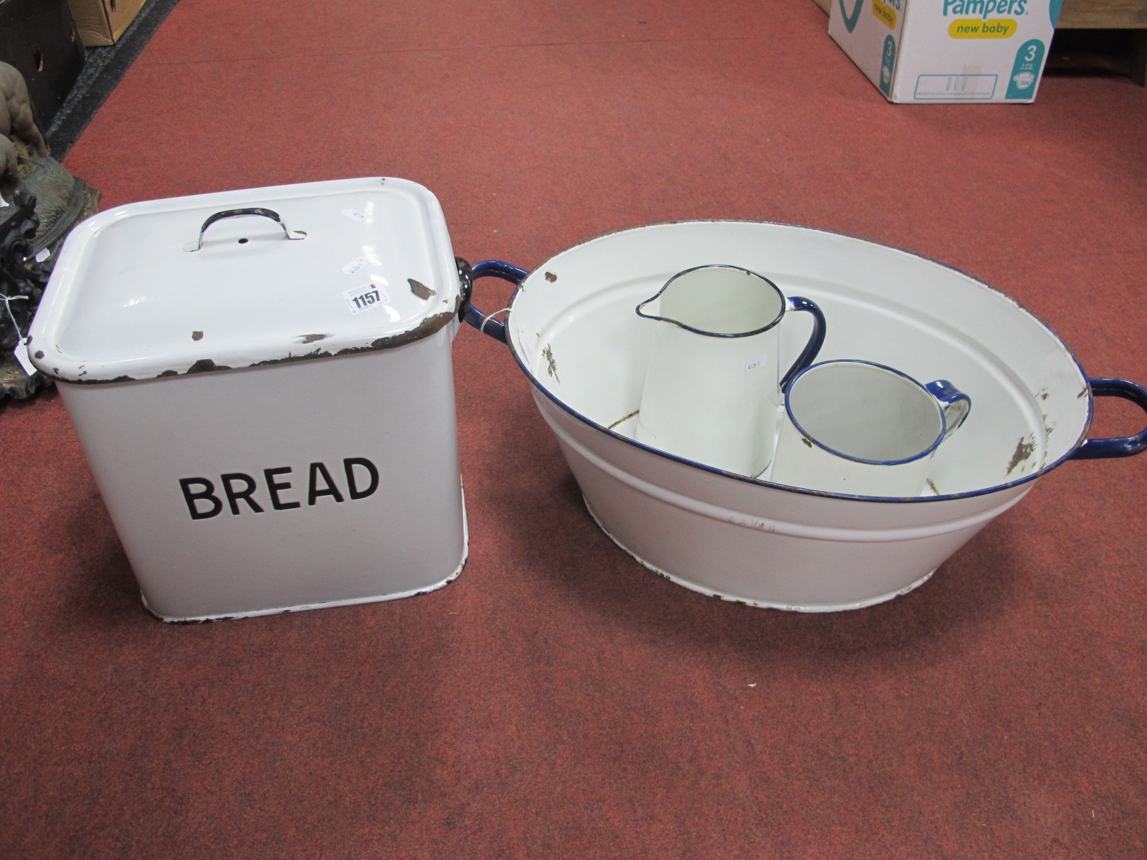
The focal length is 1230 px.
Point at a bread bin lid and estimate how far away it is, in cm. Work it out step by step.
Location: (246, 281)
Endpoints: (36, 315), (449, 250)
Size in pixels = √((449 − 36)² + (315 − 250)²) = 418 px
Actual size ≈ 31.7 cm
Distance = focal length × actual size ÷ size in pixels = 1230 × 31.7 ÷ 418 = 93.3 cm
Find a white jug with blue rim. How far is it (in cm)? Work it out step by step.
Location: (718, 368)
Endpoints: (705, 464), (734, 267)
Size in pixels = √((734 − 705)² + (464 − 267)²) = 199 px
Actual size ≈ 18.5 cm
Distance = focal length × actual size ÷ size in pixels = 1230 × 18.5 ÷ 199 = 114.3 cm
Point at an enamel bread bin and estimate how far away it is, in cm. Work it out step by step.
Location: (267, 393)
Endpoints: (181, 200), (355, 602)
Size in pixels = √((355 − 181)² + (602 − 200)²) = 438 px
Actual size ≈ 34.4 cm
Distance = focal length × actual size ÷ size in pixels = 1230 × 34.4 ÷ 438 = 96.6 cm
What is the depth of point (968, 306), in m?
1.14
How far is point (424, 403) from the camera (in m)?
0.98
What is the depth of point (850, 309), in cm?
121.2
